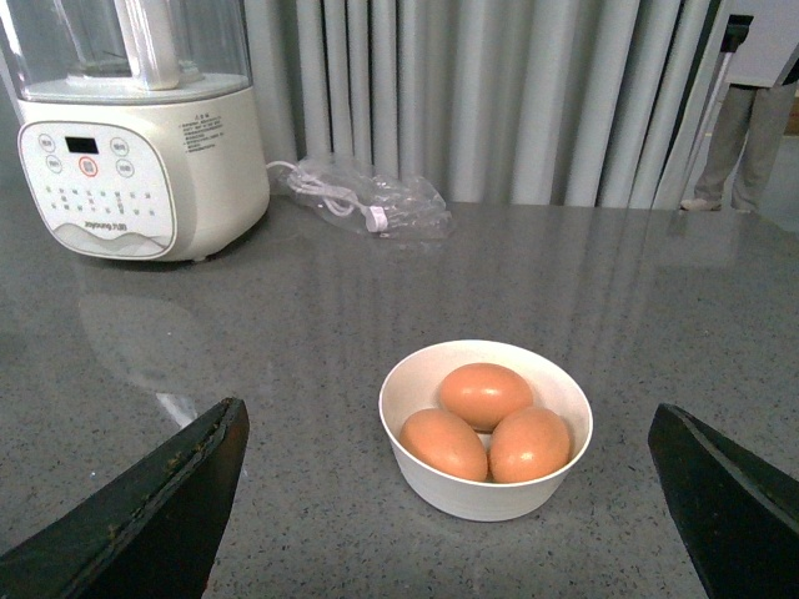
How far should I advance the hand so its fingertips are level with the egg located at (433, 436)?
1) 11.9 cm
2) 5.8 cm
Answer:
1)
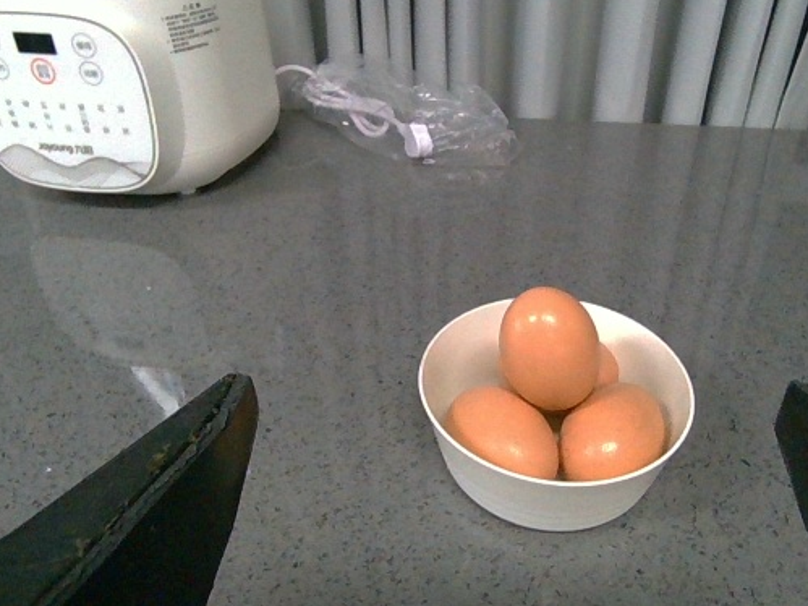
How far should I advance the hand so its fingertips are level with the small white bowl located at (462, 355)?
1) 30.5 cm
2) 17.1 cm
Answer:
2)
